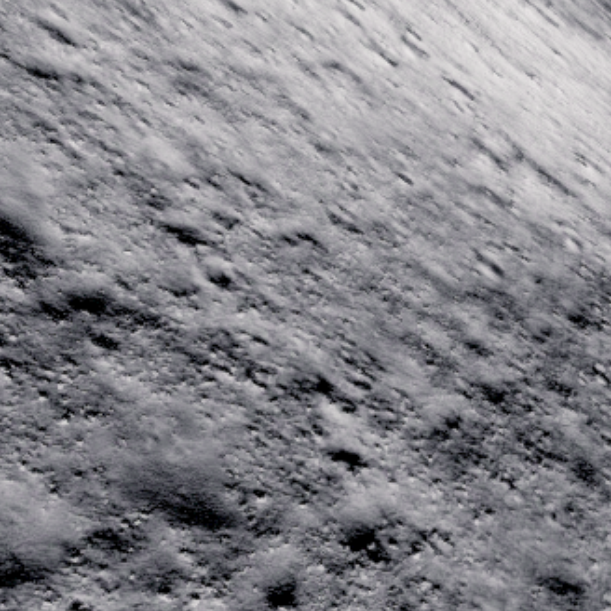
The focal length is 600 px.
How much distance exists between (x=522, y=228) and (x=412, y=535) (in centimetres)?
920

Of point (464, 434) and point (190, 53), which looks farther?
point (190, 53)

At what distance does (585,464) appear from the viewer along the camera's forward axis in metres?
11.0

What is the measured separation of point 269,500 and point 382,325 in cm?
390

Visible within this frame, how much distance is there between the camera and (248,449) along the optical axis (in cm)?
800

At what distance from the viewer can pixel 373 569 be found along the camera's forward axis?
312 inches

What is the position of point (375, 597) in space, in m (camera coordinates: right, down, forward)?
(0.93, 3.52, 7.72)

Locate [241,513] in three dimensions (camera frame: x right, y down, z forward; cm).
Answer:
(-66, 236, 747)

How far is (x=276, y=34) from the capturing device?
13727 millimetres

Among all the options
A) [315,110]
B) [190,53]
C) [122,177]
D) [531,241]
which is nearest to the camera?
[122,177]

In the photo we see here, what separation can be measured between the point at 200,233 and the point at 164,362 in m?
2.42

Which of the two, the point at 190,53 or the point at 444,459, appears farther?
the point at 190,53

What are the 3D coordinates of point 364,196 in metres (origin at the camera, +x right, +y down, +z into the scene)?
(1.30, -2.34, 12.47)

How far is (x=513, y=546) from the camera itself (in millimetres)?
9181

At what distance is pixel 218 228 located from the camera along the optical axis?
32.6 feet

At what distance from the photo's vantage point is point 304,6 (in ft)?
48.8

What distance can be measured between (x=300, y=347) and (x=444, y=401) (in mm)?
2769

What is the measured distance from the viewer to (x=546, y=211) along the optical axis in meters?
15.9

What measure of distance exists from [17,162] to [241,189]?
3433 mm

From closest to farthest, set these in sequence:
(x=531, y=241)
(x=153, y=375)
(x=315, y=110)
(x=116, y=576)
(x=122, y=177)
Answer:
(x=116, y=576), (x=153, y=375), (x=122, y=177), (x=315, y=110), (x=531, y=241)

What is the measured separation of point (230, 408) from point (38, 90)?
5.61m

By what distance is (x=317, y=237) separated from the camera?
1106 centimetres

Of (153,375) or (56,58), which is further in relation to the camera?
(56,58)
